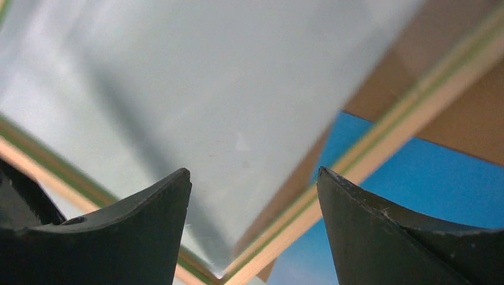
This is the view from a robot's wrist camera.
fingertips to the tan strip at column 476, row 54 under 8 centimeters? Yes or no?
No
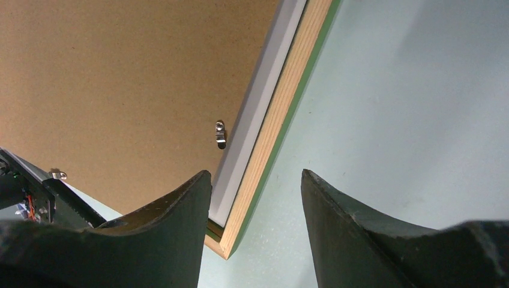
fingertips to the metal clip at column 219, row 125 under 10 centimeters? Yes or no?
Yes
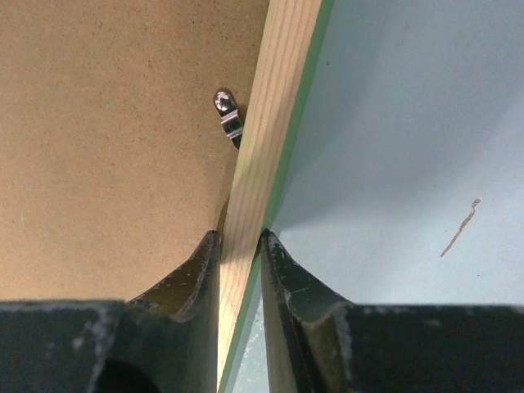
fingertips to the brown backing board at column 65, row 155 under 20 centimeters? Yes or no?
Yes
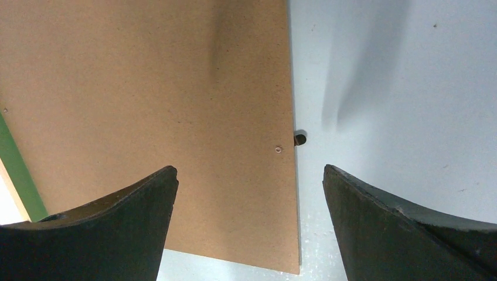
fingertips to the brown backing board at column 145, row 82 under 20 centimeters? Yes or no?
Yes
